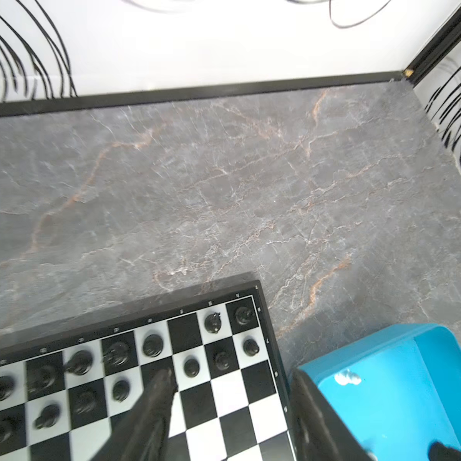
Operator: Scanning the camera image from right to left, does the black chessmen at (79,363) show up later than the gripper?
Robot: Yes.
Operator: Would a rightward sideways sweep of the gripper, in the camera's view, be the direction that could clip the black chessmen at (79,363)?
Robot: No.
